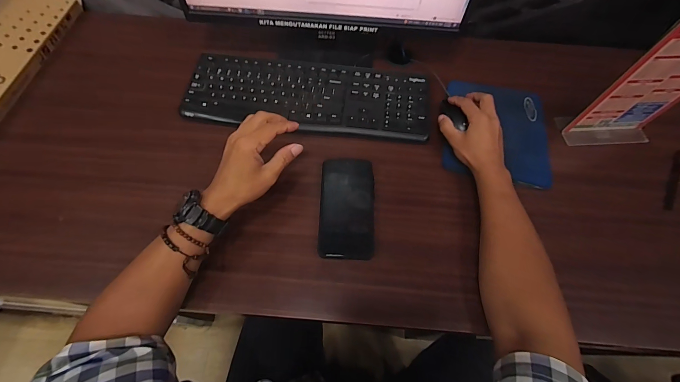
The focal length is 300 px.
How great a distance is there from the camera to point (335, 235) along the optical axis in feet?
1.447

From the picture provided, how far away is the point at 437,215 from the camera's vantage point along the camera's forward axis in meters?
0.461

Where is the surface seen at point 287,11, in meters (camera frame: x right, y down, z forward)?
(-0.092, -0.315, 0.528)

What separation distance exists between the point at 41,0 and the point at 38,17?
4.6 centimetres

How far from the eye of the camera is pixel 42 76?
1.875 feet

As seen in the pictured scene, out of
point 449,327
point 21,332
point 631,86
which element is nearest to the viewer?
point 449,327

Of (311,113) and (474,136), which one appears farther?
(311,113)

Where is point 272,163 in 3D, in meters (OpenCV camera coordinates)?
(-0.089, -0.036, 0.394)

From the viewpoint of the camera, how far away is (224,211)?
0.374 m

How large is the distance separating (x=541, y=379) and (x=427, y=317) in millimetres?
137

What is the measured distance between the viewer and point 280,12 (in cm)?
53.1

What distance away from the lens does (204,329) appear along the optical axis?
1079mm

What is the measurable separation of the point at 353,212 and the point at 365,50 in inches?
14.49

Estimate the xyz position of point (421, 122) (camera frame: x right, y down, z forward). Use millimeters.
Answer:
(141, -120, 523)

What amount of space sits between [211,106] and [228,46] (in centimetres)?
21.6

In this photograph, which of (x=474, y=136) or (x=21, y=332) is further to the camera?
(x=21, y=332)

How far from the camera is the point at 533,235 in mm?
381

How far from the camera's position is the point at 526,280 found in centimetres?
35.0

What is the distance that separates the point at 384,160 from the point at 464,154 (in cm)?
12.5

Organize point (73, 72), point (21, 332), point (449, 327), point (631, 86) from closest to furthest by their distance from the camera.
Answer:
1. point (449, 327)
2. point (631, 86)
3. point (73, 72)
4. point (21, 332)

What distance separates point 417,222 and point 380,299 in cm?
12.7

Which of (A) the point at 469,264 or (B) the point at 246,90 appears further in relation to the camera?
(B) the point at 246,90

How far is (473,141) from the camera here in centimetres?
46.4
